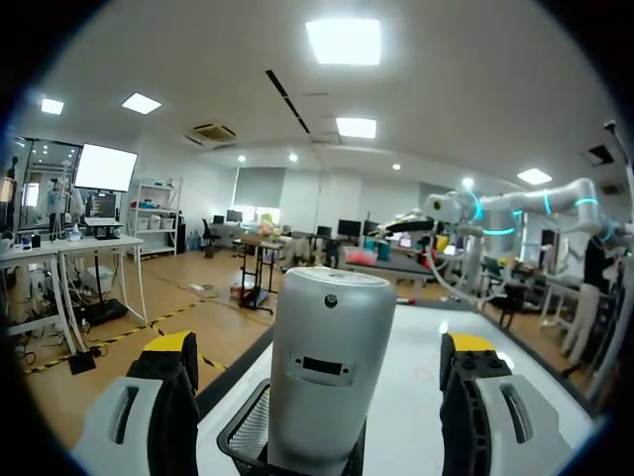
Query: What's the distance from my viewpoint to the point at 222,309? Use a full sentence.
Result: In this image, the depth of the point at 222,309 is roughly 2.0 m.
Query: What's the distance from my viewpoint to the point at 413,161? Use a full sentence.
Result: In this image, the depth of the point at 413,161 is roughly 3.8 m.
Query: What's the distance from my viewpoint to the point at 454,162? Use a full sentence.
Result: In this image, the depth of the point at 454,162 is roughly 3.3 m.
Query: What's the distance from my viewpoint to the point at 251,103? Use a full sentence.
Result: In this image, the depth of the point at 251,103 is roughly 2.4 m.
Query: What's the distance from my viewpoint to the point at 256,304? Use a full sentence.
Result: In this image, the depth of the point at 256,304 is roughly 2.2 m.
Query: What's the distance from my viewpoint to the point at 204,184? Use a full sentence.
Result: In this image, the depth of the point at 204,184 is roughly 4.7 m.
